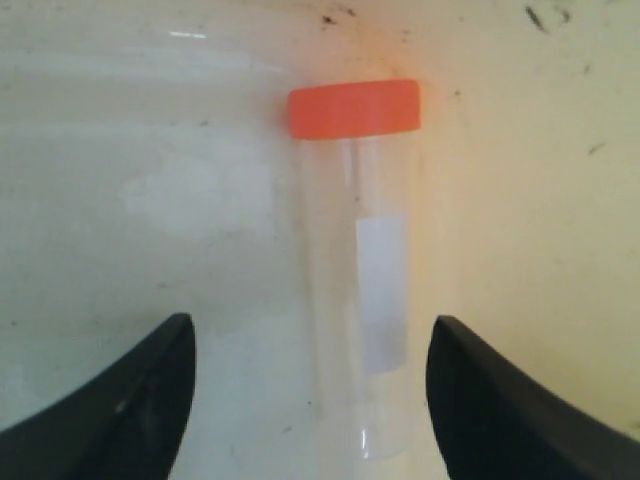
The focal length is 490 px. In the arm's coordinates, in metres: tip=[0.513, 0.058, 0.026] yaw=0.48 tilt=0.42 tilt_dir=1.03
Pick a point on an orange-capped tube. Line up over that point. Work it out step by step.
Orange-capped tube: at (361, 380)
Spot straight below the gripper: (284, 315)
Offset right in the image ≈ 0.026 m
Offset up in the image ≈ -0.024 m
Image right, in the arm's axes = (cos(yaw), sin(yaw)) = (cos(0.48), sin(0.48)) = (0.887, 0.462)
Image up, in the arm's axes = (-sin(yaw), cos(yaw)) = (-0.462, 0.887)
Move = offset right · image right + offset up · image up = 0.026 · (0.887, 0.462) + (-0.024) · (-0.462, 0.887) = (0.034, -0.009) m
Target = tip + move = (0.513, 0.058) + (0.034, -0.009) = (0.547, 0.049) m
Length of the move = √(0.034² + (-0.009)²) = 0.035 m
Lined up before moving (within 0.02 m)? 0.035 ≥ 0.02, so no
